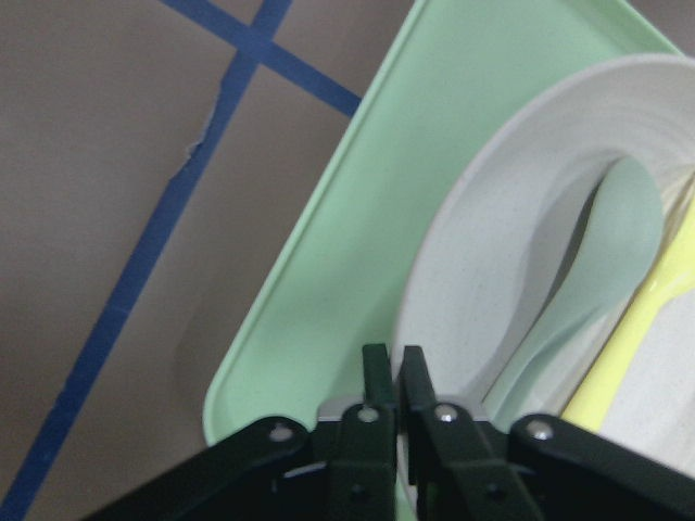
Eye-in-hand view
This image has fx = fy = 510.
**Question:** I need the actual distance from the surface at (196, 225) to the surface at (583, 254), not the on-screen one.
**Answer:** I'd say 15.0 cm.

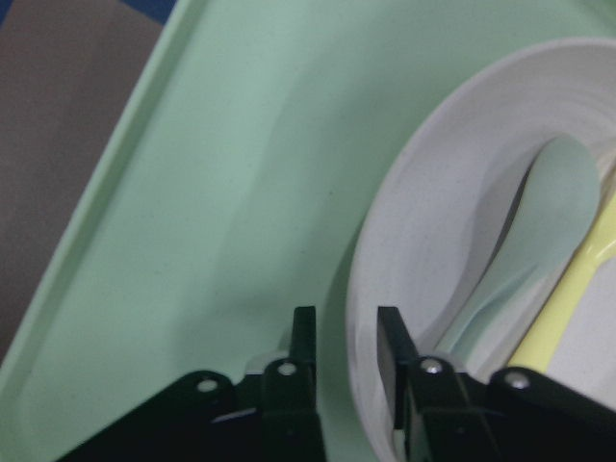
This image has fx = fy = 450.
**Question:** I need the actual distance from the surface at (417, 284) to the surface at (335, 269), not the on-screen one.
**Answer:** I'd say 3.2 cm.

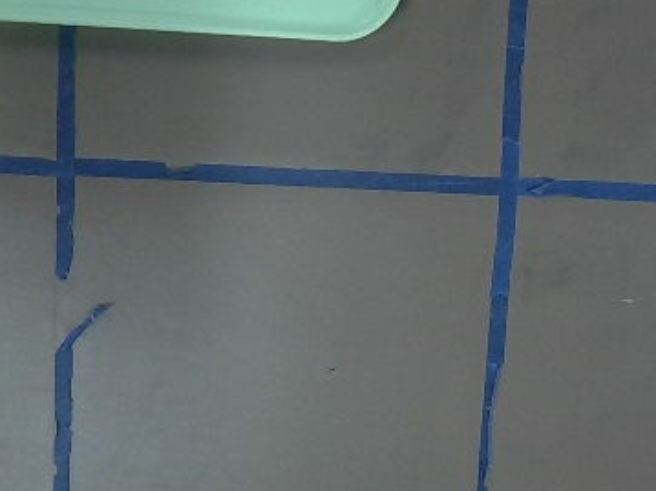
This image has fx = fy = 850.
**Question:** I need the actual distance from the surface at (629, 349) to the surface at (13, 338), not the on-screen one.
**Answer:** I'd say 34.5 cm.

